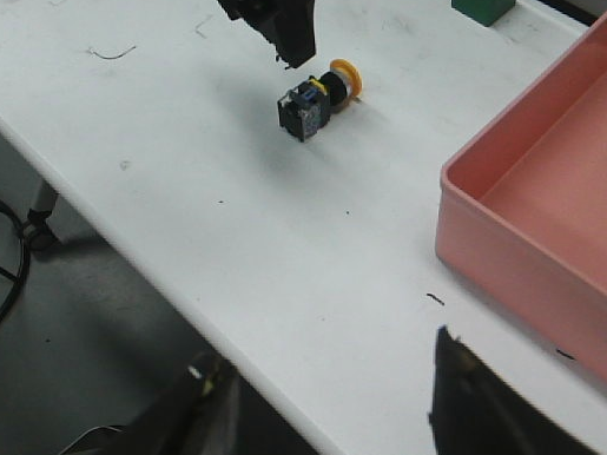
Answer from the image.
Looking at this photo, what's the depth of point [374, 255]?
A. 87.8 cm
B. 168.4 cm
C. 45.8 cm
C
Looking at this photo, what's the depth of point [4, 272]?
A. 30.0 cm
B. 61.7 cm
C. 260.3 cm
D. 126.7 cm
D
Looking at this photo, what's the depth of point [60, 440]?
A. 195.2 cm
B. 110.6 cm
B
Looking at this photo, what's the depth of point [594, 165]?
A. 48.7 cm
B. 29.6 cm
A
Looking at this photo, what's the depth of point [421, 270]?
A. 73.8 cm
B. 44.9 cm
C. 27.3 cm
B
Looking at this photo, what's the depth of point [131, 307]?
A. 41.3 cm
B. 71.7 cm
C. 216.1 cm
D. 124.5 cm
D
